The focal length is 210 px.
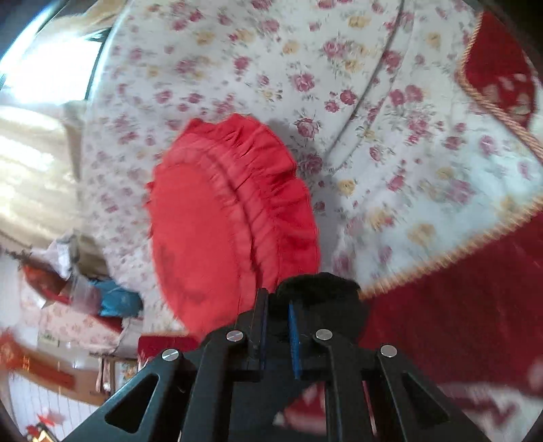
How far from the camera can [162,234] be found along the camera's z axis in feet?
0.99

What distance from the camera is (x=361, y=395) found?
0.147 ft

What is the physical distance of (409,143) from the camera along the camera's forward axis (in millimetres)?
204

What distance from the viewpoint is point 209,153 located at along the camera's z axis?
8.94 inches

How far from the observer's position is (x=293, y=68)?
0.664 feet

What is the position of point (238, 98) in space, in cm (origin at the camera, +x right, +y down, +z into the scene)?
(-5.0, -20.7, 25.0)

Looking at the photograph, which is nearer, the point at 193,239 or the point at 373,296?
the point at 373,296

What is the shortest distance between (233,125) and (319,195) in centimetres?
15.5

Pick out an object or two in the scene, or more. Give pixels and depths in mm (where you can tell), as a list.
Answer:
- floral bedsheet (257, 68): 221 mm
- round red frilled cushion (230, 218): 224 mm
- pants (319, 289)

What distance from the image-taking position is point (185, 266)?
0.905 ft

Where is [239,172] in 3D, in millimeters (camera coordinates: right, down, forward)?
(-36, -73, 215)

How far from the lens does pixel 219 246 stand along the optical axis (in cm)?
23.6

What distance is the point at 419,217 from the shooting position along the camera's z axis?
0.17 m

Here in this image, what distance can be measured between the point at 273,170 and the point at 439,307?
200 mm

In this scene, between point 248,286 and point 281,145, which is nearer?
point 281,145

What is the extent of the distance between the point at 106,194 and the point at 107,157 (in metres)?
0.13

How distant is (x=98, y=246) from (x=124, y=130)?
548mm

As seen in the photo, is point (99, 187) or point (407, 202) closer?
point (407, 202)
